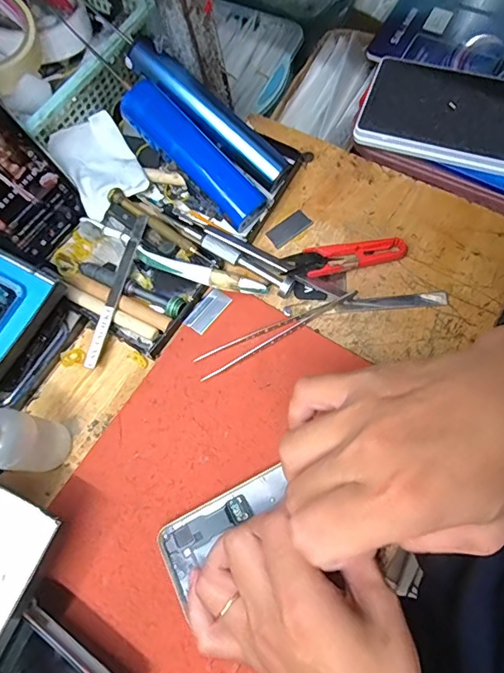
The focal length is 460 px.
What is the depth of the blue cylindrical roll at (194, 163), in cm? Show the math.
Edge pixels: (128, 90), (256, 219)
True size across the view ~ 14.8 cm
Size in pixels = sqrt((256 - 128)**2 + (219 - 90)**2) = 182 px
Depth = focal length * true size / size in pixels = 460 * 14.8 / 182 = 37.4 cm
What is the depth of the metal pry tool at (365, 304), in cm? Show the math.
Edge pixels: (284, 310), (448, 298)
True size across the view ~ 13.0 cm
Size in pixels = sqrt((448 - 284)**2 + (310 - 298)**2) = 164 px
Depth = focal length * true size / size in pixels = 460 * 13.0 / 164 = 36.5 cm
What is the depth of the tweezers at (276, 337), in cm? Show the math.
Edge pixels: (200, 380), (357, 291)
True size across the view ~ 13.9 cm
Size in pixels = sqrt((357 - 200)**2 + (380 - 291)**2) = 180 px
Depth = focal length * true size / size in pixels = 460 * 13.9 / 180 = 35.5 cm
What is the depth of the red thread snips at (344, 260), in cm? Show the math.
Edge pixels: (286, 265), (408, 247)
True size across the view ~ 9.9 cm
Size in pixels = sqrt((408 - 286)**2 + (265 - 247)**2) = 123 px
Depth = focal length * true size / size in pixels = 460 * 9.9 / 123 = 37.0 cm
